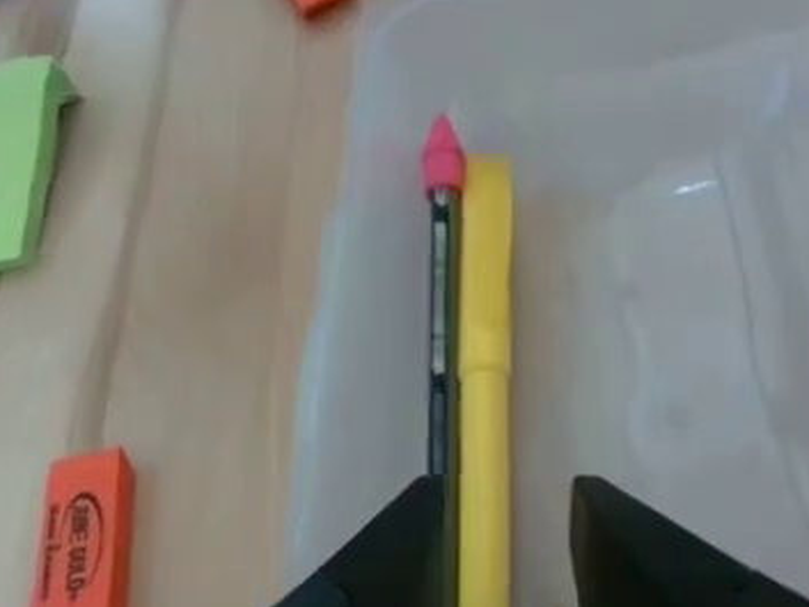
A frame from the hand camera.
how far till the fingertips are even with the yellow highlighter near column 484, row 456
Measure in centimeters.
4.1

